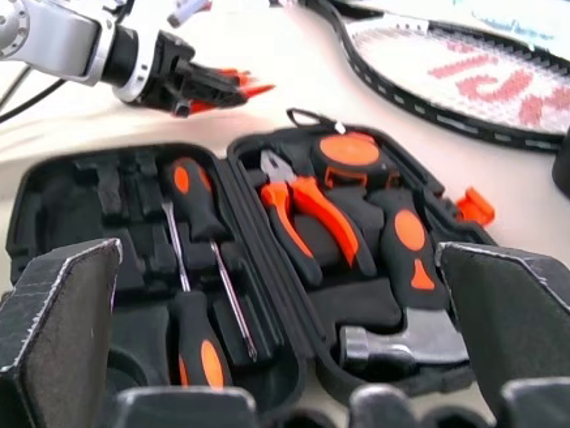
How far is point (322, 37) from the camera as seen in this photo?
73.5 centimetres

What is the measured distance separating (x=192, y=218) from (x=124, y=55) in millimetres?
150

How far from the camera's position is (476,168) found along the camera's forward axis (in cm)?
48.0

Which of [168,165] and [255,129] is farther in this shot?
[255,129]

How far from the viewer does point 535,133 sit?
50.2 cm

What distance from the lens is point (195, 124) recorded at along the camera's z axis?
0.490m

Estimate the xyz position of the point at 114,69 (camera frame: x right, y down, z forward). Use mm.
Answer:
(-132, -112, 396)

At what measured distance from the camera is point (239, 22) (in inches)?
29.84

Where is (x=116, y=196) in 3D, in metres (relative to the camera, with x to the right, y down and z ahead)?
(-0.117, -0.012, 0.353)

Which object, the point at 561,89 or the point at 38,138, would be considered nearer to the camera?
the point at 38,138

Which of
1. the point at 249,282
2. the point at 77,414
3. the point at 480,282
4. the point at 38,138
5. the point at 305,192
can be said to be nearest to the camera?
the point at 77,414

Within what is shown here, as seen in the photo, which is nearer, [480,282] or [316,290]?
[480,282]

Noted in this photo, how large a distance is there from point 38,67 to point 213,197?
159 millimetres

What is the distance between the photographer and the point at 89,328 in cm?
7.9

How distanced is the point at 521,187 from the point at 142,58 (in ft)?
1.098

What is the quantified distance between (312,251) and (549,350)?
26.1cm

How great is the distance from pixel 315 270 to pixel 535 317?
233 mm

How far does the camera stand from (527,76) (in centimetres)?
61.2

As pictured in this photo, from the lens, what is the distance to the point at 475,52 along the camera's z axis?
2.182ft

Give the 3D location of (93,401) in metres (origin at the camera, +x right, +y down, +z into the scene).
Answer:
(-0.031, 0.030, 0.079)

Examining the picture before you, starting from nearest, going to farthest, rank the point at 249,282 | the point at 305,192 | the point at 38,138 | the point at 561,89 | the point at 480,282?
1. the point at 480,282
2. the point at 249,282
3. the point at 305,192
4. the point at 38,138
5. the point at 561,89

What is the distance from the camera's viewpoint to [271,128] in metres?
0.502

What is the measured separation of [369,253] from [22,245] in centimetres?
21.0
